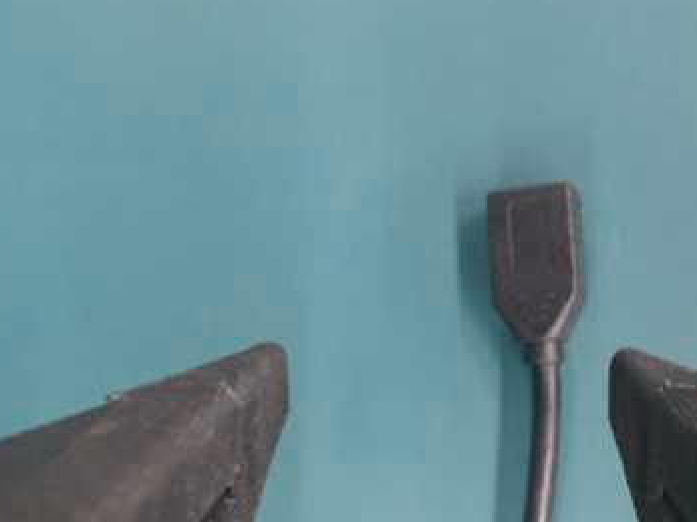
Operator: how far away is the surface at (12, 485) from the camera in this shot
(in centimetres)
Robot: 8.9 cm
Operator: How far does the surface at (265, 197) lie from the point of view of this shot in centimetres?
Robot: 26.0 cm
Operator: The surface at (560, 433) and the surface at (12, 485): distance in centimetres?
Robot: 16.9 cm
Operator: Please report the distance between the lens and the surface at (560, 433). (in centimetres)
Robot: 24.4 cm
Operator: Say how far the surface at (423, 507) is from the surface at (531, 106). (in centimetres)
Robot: 8.3 cm
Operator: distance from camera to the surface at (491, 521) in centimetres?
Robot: 24.3 cm
